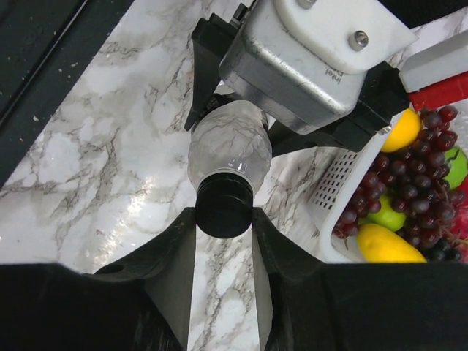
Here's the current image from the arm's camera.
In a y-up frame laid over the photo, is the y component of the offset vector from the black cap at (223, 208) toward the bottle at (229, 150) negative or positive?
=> positive
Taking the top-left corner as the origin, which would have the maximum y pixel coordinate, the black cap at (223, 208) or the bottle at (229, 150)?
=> the black cap
